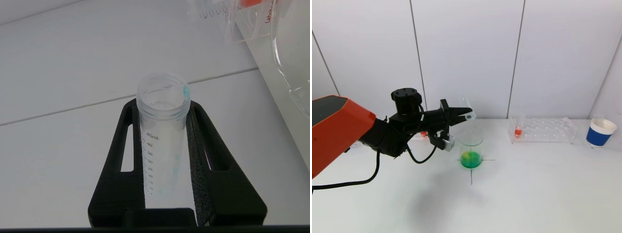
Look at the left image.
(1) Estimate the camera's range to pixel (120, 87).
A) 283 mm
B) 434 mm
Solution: B)
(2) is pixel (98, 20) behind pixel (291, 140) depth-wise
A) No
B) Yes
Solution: B)
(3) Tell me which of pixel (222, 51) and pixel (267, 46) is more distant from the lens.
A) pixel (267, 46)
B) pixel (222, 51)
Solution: B)
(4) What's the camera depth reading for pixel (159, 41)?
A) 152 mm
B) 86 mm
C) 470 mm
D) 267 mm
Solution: C)
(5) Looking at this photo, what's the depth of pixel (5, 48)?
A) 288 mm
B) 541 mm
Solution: B)
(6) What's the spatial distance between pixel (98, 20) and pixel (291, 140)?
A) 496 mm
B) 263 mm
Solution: A)
